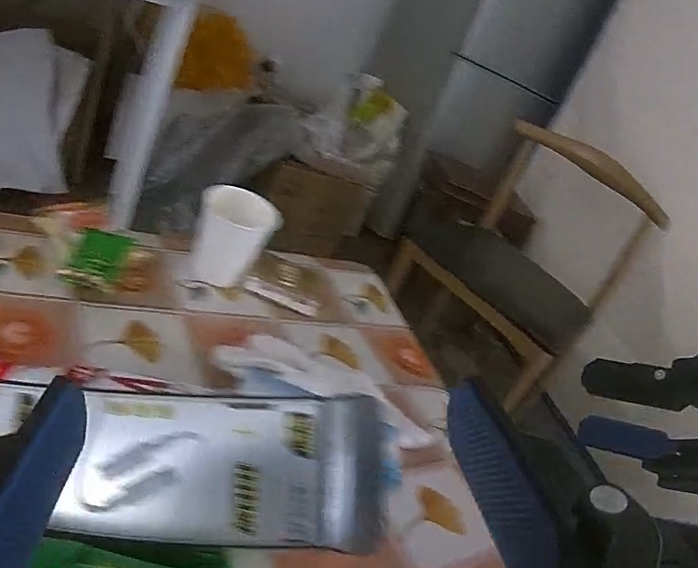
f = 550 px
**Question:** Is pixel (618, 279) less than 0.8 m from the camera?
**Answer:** no

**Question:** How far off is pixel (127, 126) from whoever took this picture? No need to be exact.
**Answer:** It's about 1.37 m away.

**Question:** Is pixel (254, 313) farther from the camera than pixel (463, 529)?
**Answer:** yes

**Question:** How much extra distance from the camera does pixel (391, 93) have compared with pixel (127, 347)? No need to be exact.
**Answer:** Roughly 1.59 m.

